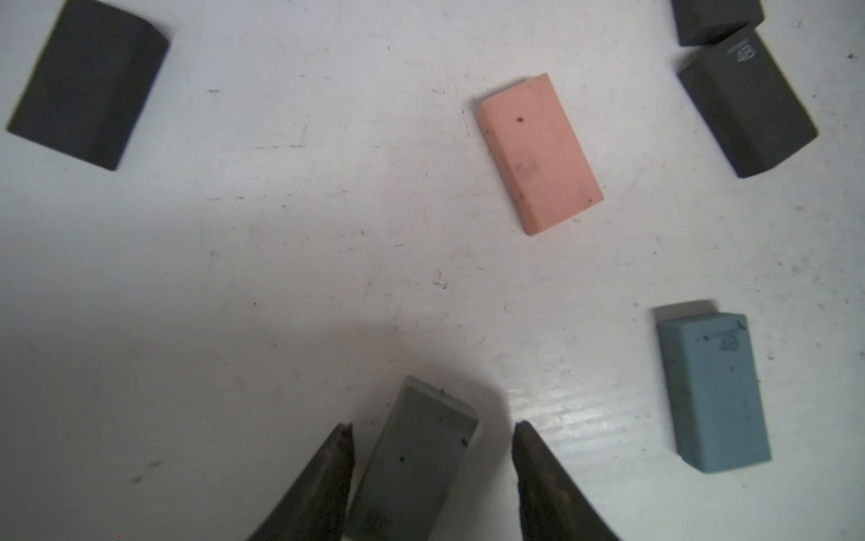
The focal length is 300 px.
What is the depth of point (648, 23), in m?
0.111
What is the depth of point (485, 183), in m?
0.104
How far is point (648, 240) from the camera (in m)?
0.106
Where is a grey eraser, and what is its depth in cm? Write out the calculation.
Position in the image: (414, 468)
Edges: (371, 453), (450, 490)
Apparent size = sqrt((450 - 371)^2 + (490 - 453)^2) = 87 px
True size ≈ 2.4 cm
Distance from the camera = focal length * true size / apparent size = 300 * 2.4 / 87 = 8.3 cm
